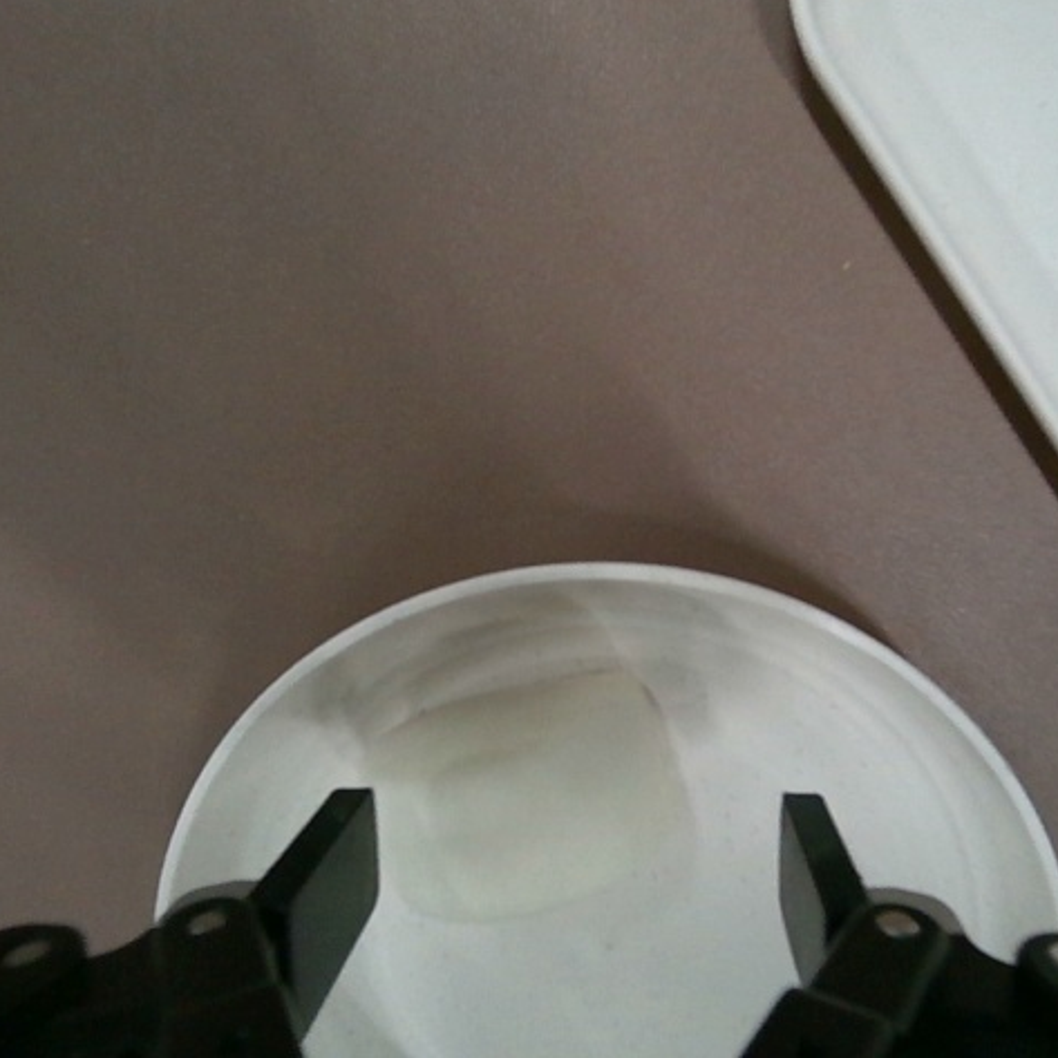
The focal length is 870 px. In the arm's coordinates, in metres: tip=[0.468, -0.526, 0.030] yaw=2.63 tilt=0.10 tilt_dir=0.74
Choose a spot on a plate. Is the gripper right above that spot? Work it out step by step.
Plate: pixel (660, 956)
Spot straight below the gripper: (589, 783)
Error right in the image ≈ 0.016 m
Error up in the image ≈ -0.045 m
Image right, in the arm's axes = (cos(yaw), sin(yaw)) = (cos(2.63), sin(2.63)) = (-0.872, 0.490)
Image up, in the arm's axes = (-sin(yaw), cos(yaw)) = (-0.490, -0.872)
Move = error right × image right + error up × image up = 0.016 × (-0.872, 0.490) + (-0.045) × (-0.490, -0.872) = (0.008, 0.047) m
Goal = tip + move = (0.468, -0.526) + (0.008, 0.047) = (0.476, -0.479) m
Length of the move = √(0.008² + 0.047²) = 0.048 m
Lined up (within 0.02 m)? 0.048 ≥ 0.02, so no
